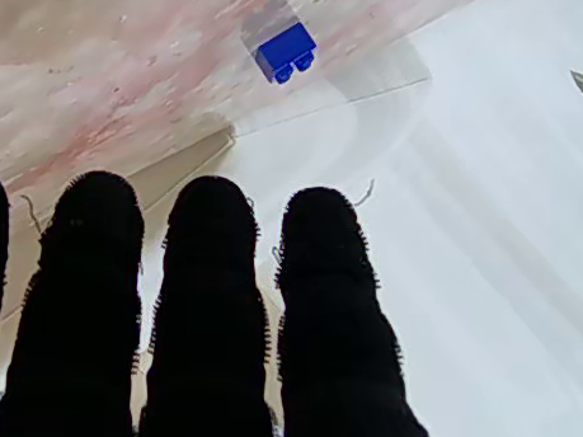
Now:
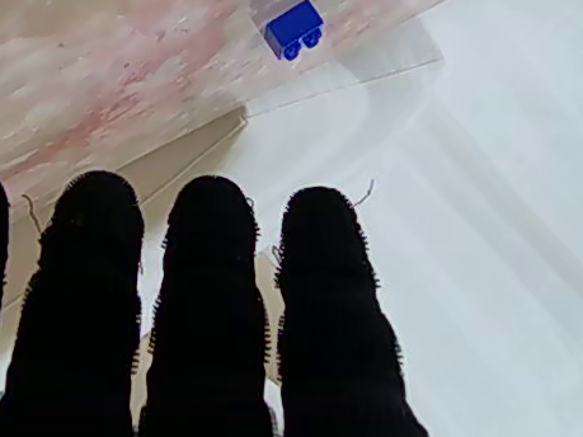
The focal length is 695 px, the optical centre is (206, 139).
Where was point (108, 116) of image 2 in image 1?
[95, 139]
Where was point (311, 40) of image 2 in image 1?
[303, 63]
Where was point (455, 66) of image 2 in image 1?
[442, 86]
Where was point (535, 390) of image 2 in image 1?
[522, 415]
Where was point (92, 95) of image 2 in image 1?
[80, 120]
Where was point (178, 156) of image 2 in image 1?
[166, 175]
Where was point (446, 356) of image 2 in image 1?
[434, 381]
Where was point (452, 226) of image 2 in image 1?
[440, 248]
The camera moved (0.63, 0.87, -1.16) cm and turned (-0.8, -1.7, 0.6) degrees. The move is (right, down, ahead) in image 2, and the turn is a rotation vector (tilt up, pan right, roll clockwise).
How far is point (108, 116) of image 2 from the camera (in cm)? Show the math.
Same point in image 1: (95, 139)
Lens distortion: small
Corrected for the turn = (95, 139) rotated by (0.8, 1.7, -0.6) degrees = (116, 130)
Disparity in y = 130 - 116 = 14 px
Pixels from centre = 130 - 139 = -9 px
Depth = (focal length * move down - pixels from centre * move ahead) / disparity = (695 * 0.87 - (-9) * (-1.16)) / 14 = (604.65 - 10.44) / 14 = 594.21 / 14 = 42.4 cm
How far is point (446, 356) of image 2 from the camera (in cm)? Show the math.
Same point in image 1: (434, 381)
Lens distortion: small
Corrected for the turn = (434, 381) rotated by (0.8, 1.7, -0.6) degrees = (458, 370)
Disparity in y = 370 - 356 = 14 px
Pixels from centre = 370 - 139 = 231 px
Depth = (focal length * move down - pixels from centre * move ahead) / disparity = (695 * 0.87 - 231 * (-1.16)) / 14 = (604.65 - (-267.96)) / 14 = 872.61 / 14 = 62.3 cm
